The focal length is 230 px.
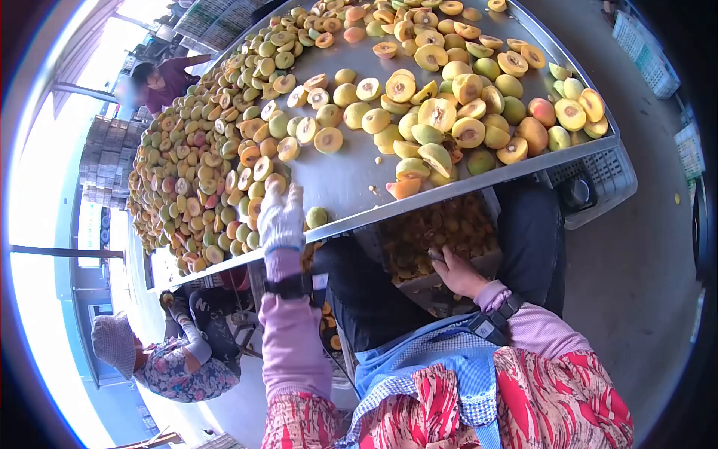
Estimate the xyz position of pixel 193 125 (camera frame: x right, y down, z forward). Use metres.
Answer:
(-0.660, -0.411, 0.651)

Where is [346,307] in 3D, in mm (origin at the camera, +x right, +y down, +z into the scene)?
(-27, 141, 406)

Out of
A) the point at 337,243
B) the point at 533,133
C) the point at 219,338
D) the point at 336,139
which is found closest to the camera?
the point at 533,133

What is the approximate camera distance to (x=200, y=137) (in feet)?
2.12

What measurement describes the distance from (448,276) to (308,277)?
238 millimetres

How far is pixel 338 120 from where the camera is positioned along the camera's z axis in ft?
1.57

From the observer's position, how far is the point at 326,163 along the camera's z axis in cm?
49.6

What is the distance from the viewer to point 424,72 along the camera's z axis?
0.43m

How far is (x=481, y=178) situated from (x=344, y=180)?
27.1 centimetres

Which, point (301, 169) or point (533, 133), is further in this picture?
point (301, 169)

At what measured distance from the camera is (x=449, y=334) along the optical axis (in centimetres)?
32.3

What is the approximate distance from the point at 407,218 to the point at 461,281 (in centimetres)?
30.8

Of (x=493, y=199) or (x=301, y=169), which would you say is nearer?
(x=493, y=199)

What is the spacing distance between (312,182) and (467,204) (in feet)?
1.33

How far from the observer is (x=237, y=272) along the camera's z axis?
868mm

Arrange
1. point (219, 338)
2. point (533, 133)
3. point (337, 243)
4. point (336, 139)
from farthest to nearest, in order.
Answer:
point (219, 338) > point (337, 243) > point (336, 139) > point (533, 133)

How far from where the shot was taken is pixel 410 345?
35.3 centimetres

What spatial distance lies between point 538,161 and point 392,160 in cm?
27.4

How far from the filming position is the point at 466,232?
21.93 inches

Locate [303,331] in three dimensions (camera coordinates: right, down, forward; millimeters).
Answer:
(-81, 141, 292)

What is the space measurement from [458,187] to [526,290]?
20.6cm

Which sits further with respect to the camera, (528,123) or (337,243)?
(337,243)

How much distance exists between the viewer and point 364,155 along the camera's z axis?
46.0cm
